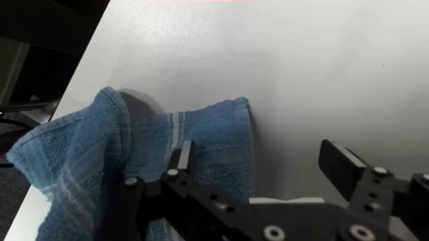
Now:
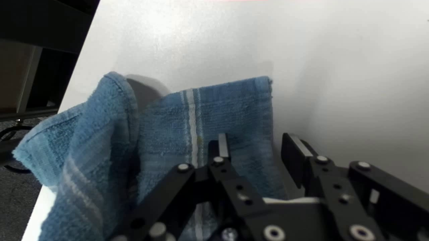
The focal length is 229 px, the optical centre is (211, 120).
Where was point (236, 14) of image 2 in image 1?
[225, 43]
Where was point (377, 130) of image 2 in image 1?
hidden
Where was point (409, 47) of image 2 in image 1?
[369, 85]
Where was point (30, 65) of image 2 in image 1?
[18, 59]
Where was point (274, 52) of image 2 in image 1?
[256, 80]
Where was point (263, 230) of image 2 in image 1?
on the gripper
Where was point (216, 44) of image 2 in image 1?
[205, 68]
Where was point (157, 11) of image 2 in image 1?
[153, 34]
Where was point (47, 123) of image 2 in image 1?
[42, 128]
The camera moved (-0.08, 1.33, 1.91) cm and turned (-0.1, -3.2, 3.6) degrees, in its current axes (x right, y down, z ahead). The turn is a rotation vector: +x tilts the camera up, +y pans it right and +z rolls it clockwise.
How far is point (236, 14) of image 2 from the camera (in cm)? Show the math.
In image 1: (225, 43)
Lens distortion: small
Without the rotation = (225, 43) rotated by (0.1, 3.2, -3.6) degrees = (233, 41)
Parallax in y = 41 − 14 = 27 px
Pixels from centre = 41 − 120 = -79 px
Depth = (focal length × move down − pixels from centre × move ahead) ÷ parallax = (229 × 1.33 − (-79) × 1.91) ÷ 27 = (304.57 − (-150.89)) ÷ 27 = 455.46 ÷ 27 = 16.9 cm
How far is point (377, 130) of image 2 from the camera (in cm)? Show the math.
In image 1: hidden, so can't triangulate
Depth by eye ≈ 16.1 cm
